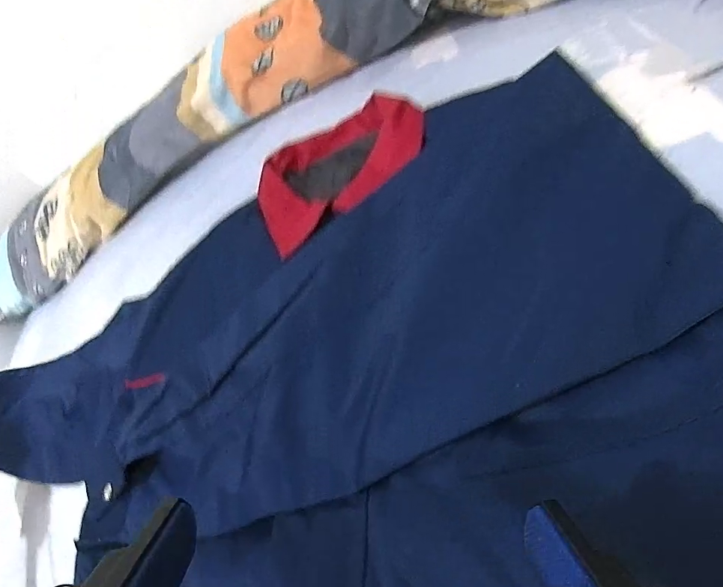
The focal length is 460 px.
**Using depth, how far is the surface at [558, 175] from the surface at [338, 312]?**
16.5 cm

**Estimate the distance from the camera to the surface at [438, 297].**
26.0 cm

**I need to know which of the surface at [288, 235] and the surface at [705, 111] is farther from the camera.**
the surface at [288, 235]

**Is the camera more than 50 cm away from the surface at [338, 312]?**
no

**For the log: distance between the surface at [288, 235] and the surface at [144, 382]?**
18.9 cm

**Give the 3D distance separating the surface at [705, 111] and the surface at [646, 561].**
28.7 cm

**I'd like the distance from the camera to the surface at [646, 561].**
12.3 cm

